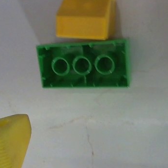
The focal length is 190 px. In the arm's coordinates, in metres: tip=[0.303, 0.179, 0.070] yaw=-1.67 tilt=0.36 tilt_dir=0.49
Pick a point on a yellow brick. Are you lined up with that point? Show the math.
Yellow brick: at (85, 18)
Going straight down, the gripper lands at: (126, 87)
Offset right in the image ≈ -0.021 m
Offset up in the image ≈ 0.052 m
Image right, in the arm's axes = (cos(yaw), sin(yaw)) = (cos(-1.67), sin(-1.67)) = (-0.099, -0.995)
Image up, in the arm's axes = (-sin(yaw), cos(yaw)) = (0.995, -0.099)
Move = offset right · image right + offset up · image up = -0.021 · (-0.099, -0.995) + 0.052 · (0.995, -0.099) = (0.054, 0.016) m
Goal = tip + move = (0.303, 0.179) + (0.054, 0.016) = (0.357, 0.195) m
Length of the move = √(0.054² + 0.016²) = 0.056 m
Lined up (within 0.02 m)? 0.056 ≥ 0.02, so no
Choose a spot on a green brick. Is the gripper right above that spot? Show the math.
Green brick: at (84, 66)
Going straight down, the gripper lands at: (126, 87)
Offset right in the image ≈ -0.028 m
Offset up in the image ≈ 0.019 m
Image right, in the arm's axes = (cos(yaw), sin(yaw)) = (cos(-1.67), sin(-1.67)) = (-0.099, -0.995)
Image up, in the arm's axes = (-sin(yaw), cos(yaw)) = (0.995, -0.099)
Move = offset right · image right + offset up · image up = -0.028 · (-0.099, -0.995) + 0.019 · (0.995, -0.099) = (0.022, 0.026) m
Goal = tip + move = (0.303, 0.179) + (0.022, 0.026) = (0.325, 0.205) m
Length of the move = √(0.022² + 0.026²) = 0.034 m
Lined up (within 0.02 m)? 0.034 ≥ 0.02, so no
